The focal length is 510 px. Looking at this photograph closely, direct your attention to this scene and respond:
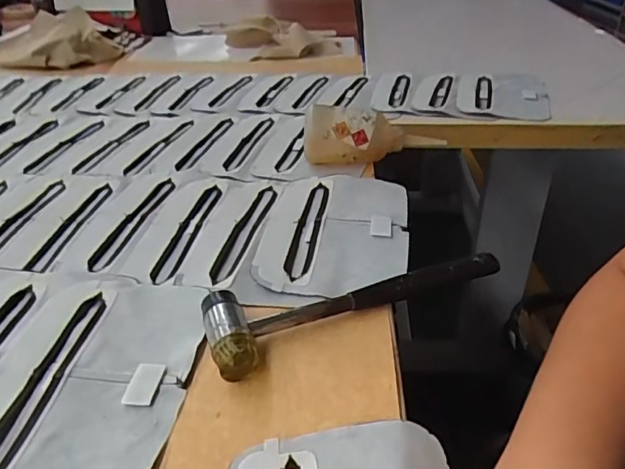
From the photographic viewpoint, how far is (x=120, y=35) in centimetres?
105.2

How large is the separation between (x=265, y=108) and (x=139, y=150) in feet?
0.62

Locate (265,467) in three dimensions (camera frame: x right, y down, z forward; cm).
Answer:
(-2.6, 13.0, 28.7)

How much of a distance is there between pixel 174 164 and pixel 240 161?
76 millimetres

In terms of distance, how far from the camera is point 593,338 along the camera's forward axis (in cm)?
29.5

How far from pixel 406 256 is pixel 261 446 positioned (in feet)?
0.69

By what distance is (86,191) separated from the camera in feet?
1.82

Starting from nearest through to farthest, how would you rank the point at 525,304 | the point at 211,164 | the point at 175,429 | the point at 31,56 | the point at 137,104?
the point at 175,429 < the point at 211,164 < the point at 137,104 < the point at 31,56 < the point at 525,304

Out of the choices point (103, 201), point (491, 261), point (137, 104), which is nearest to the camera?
point (491, 261)

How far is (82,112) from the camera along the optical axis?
73.9 centimetres

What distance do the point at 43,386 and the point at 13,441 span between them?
0.138 feet

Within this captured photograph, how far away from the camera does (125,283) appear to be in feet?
1.39

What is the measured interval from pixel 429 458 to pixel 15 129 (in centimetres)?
66.7

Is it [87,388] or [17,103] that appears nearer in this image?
[87,388]

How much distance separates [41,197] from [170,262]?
0.662ft

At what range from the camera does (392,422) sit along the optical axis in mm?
302

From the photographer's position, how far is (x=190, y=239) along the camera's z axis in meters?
0.47

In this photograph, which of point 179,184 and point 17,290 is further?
point 179,184

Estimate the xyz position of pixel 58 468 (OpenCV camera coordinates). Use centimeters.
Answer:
(-14.2, 13.1, 29.2)

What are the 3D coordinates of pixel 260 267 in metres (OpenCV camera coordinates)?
(-0.043, 0.027, 0.424)

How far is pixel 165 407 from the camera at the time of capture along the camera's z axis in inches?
12.82

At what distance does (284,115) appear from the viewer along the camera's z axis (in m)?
0.72

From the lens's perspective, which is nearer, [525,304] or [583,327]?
[583,327]
